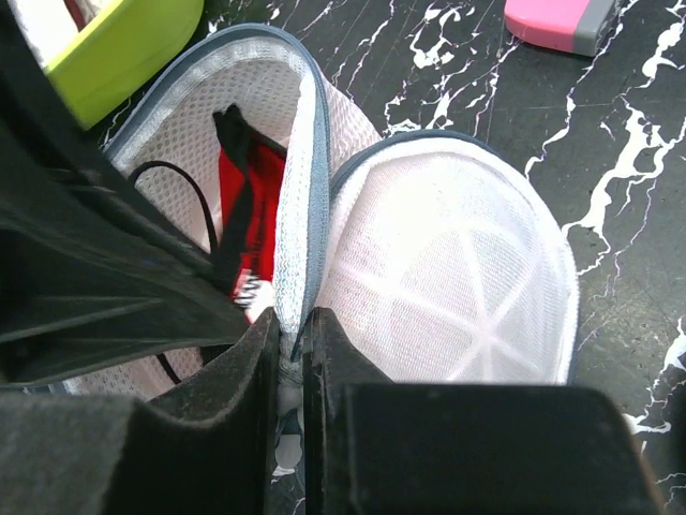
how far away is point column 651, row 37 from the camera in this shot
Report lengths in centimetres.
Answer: 23.7 cm
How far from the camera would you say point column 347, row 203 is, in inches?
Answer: 5.9 in
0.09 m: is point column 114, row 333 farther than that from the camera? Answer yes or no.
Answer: yes
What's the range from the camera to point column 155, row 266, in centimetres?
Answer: 13.0 cm
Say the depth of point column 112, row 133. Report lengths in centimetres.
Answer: 40.6 cm
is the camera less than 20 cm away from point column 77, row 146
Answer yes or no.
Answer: yes
